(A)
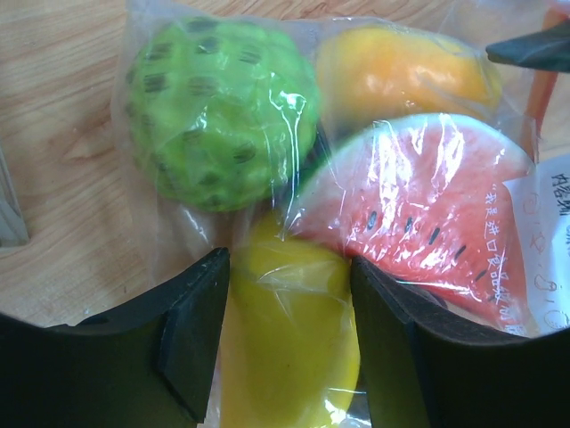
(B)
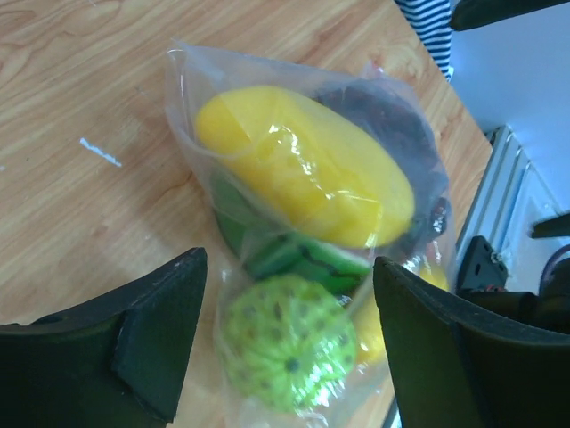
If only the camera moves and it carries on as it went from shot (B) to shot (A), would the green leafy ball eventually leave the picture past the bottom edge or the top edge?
the top edge

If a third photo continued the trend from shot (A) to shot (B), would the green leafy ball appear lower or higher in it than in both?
lower

